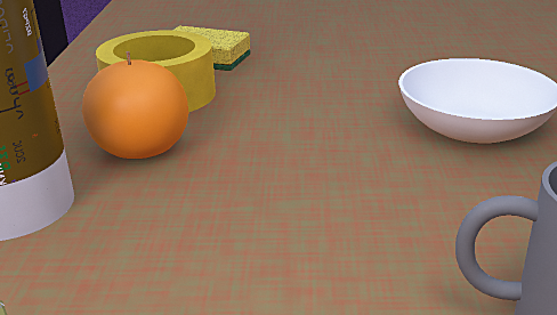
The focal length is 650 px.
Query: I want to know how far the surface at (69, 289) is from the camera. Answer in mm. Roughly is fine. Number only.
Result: 388
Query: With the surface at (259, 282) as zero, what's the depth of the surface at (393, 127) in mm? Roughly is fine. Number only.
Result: 182
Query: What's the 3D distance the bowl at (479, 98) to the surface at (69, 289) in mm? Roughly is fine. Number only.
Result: 397
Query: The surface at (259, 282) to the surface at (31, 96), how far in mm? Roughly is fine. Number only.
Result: 183
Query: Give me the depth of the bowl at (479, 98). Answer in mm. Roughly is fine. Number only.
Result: 597
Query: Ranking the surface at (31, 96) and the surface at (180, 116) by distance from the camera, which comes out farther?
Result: surface at (180, 116)
